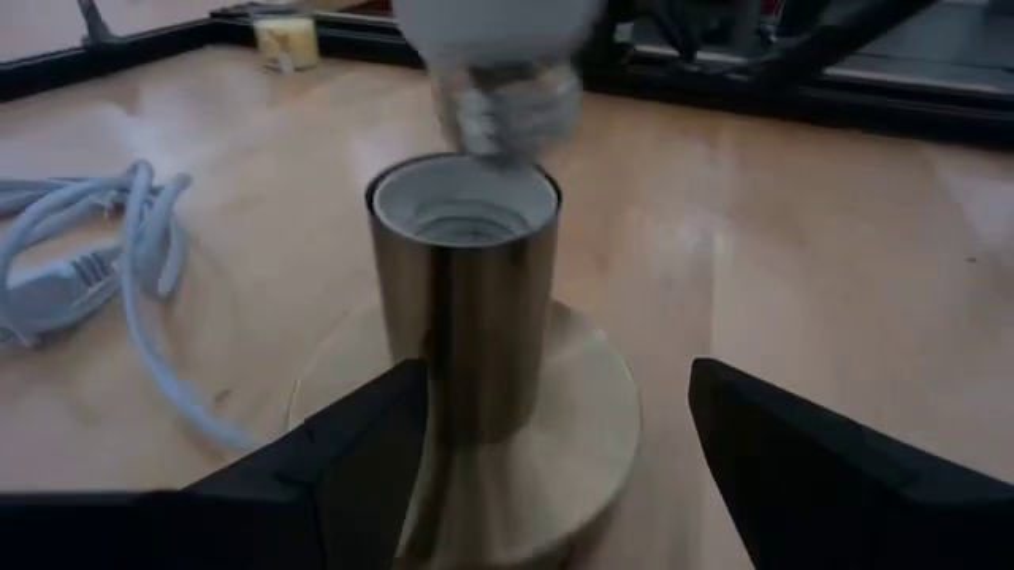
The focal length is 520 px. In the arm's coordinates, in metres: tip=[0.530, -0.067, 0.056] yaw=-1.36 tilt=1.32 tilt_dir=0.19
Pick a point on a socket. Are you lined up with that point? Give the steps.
Socket: at (461, 301)
Spot straight below the gripper: (539, 482)
Offset right in the picture ~ -0.022 m
Offset up in the picture ~ 0.005 m
Picture right, in the arm's axes = (cos(yaw), sin(yaw)) = (cos(-1.36), sin(-1.36)) = (0.209, -0.978)
Picture up, in the arm's axes = (-sin(yaw), cos(yaw)) = (0.978, 0.209)
Move = offset right * picture right + offset up * picture up = -0.022 * (0.209, -0.978) + 0.005 * (0.978, 0.209) = (0.000, 0.023) m
Target = tip + move = (0.530, -0.067) + (0.000, 0.023) = (0.530, -0.044) m
Length of the move = sqrt(0.000**2 + 0.023**2) = 0.023 m
Lined up (within 0.02 m)? 0.023 >= 0.02, so no
